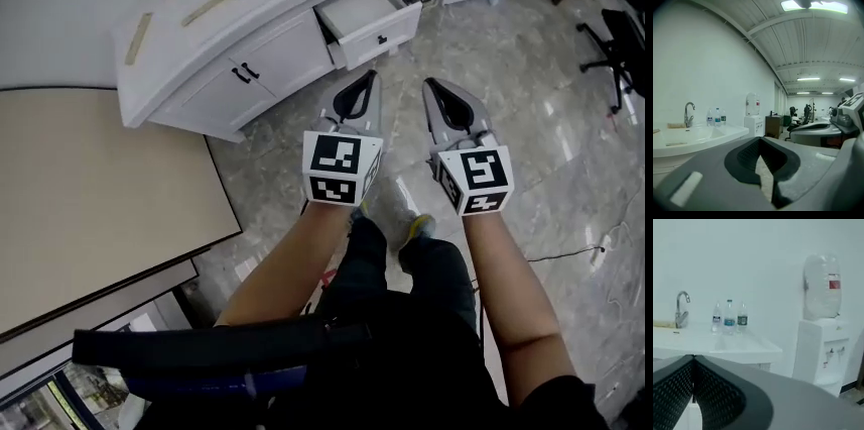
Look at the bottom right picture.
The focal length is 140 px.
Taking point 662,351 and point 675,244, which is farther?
point 675,244

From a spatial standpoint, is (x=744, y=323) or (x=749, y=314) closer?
(x=744, y=323)

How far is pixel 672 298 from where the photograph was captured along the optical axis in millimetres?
845

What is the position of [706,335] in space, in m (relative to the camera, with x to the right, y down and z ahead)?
(-0.294, 0.075, 0.774)

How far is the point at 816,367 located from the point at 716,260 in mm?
1027

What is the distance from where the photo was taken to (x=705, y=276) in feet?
2.949

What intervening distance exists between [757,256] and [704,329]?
2.233 feet

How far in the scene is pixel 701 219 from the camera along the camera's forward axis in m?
0.806

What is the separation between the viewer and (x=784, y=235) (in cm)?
105.8

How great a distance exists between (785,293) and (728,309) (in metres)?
0.509

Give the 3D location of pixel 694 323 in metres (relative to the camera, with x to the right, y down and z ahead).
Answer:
(-0.450, 0.010, 0.927)

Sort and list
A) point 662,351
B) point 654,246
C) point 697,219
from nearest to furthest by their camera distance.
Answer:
point 662,351 < point 654,246 < point 697,219

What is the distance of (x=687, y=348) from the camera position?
49.6 cm

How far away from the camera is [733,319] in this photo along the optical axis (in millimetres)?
869

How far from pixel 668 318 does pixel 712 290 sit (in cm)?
40.1

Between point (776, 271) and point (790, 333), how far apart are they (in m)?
0.502

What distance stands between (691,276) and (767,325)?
69.1 centimetres

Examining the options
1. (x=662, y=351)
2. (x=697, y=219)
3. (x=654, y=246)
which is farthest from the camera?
(x=697, y=219)

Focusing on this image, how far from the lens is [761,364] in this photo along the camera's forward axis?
644 millimetres

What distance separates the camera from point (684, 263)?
0.828 metres

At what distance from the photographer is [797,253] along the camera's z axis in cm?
111.6

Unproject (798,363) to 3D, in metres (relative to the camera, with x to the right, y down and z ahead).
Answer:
(0.327, 0.312, 1.212)

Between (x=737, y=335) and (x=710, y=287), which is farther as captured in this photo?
(x=710, y=287)
